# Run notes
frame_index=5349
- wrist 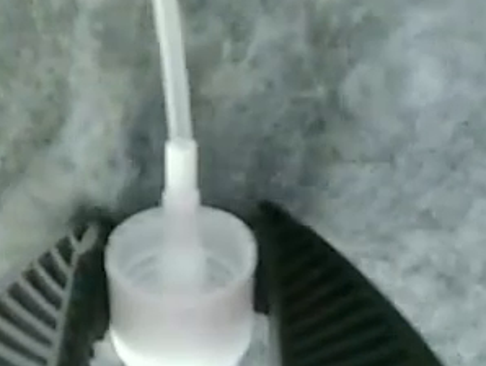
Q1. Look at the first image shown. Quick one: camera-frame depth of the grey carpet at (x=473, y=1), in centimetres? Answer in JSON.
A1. {"estimate_cm": 12.3}

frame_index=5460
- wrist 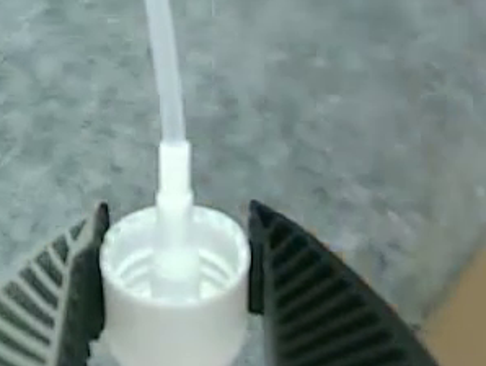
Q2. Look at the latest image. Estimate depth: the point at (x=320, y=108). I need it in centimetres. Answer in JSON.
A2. {"estimate_cm": 20.1}

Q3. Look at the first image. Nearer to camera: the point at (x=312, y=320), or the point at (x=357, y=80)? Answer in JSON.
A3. {"estimate": "point at (x=312, y=320)"}

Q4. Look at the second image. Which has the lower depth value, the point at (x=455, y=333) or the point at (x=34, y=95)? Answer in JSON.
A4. {"estimate": "point at (x=34, y=95)"}

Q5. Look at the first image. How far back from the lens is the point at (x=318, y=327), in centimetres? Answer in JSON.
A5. {"estimate_cm": 10.3}

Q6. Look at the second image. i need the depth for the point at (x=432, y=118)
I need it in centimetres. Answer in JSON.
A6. {"estimate_cm": 21.1}

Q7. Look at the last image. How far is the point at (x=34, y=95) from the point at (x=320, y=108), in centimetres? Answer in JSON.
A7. {"estimate_cm": 7.6}

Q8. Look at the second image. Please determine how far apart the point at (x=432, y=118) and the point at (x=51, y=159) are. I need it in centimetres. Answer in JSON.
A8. {"estimate_cm": 10.6}

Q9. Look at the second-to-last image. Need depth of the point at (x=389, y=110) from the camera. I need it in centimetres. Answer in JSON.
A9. {"estimate_cm": 12.9}

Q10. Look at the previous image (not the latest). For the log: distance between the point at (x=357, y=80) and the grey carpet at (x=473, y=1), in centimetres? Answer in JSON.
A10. {"estimate_cm": 2.3}

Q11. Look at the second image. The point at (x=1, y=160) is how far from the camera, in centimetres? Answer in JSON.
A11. {"estimate_cm": 18.0}

